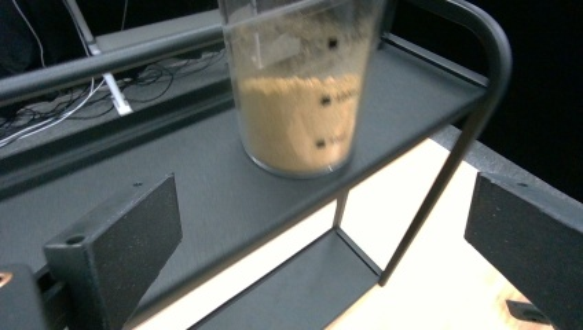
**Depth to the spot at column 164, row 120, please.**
0.234 m

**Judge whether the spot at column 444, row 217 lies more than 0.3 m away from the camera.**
yes

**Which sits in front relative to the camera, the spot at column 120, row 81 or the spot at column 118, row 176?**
the spot at column 118, row 176

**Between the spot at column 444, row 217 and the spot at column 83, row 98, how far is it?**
1.900 m

